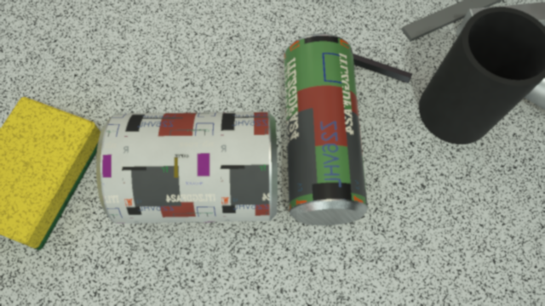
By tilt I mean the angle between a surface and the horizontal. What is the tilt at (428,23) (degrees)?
0 deg
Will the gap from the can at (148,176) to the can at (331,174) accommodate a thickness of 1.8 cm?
nope
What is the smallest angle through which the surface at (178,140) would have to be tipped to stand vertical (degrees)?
85 deg
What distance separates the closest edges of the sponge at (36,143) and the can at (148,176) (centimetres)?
2.1 cm
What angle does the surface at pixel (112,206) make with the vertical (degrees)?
29 deg
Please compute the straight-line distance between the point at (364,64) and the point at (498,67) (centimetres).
10.1 cm
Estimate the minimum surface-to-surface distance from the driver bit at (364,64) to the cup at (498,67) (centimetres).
1.4 cm
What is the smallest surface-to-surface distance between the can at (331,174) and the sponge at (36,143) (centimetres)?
13.9 cm
